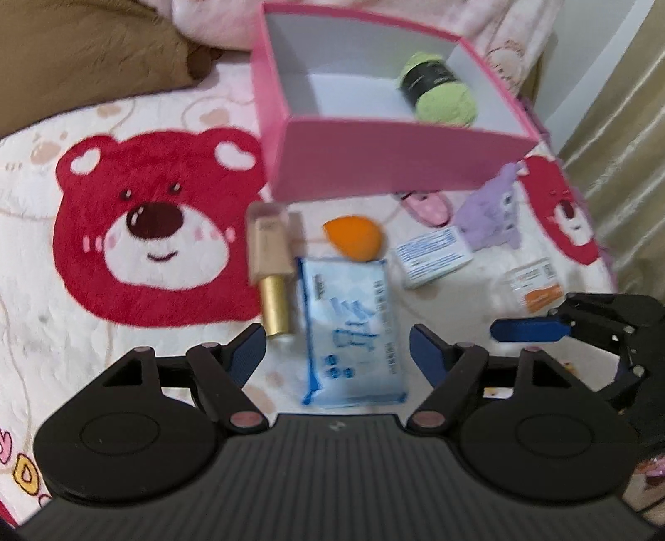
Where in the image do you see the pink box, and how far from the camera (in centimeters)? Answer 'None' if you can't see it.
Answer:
x=398, y=160, 26.0 cm
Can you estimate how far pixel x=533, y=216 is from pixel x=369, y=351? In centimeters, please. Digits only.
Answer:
32.1
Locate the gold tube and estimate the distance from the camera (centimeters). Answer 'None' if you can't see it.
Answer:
x=270, y=271, 23.2 cm
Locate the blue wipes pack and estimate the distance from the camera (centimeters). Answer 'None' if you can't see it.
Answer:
x=351, y=328, 23.7 cm
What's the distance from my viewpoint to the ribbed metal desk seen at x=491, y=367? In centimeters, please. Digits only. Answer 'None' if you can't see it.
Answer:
None
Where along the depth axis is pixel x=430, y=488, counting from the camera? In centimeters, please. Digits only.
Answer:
4.1
